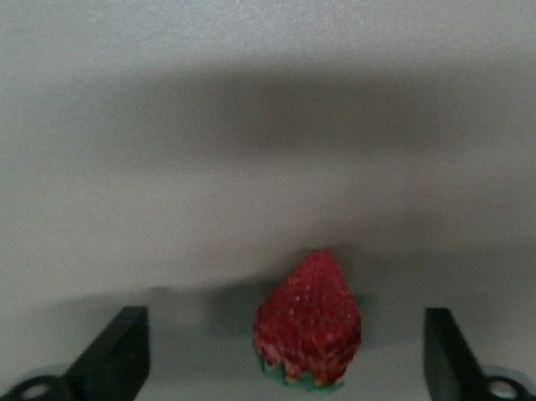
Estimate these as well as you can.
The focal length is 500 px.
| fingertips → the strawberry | 1.0 in |
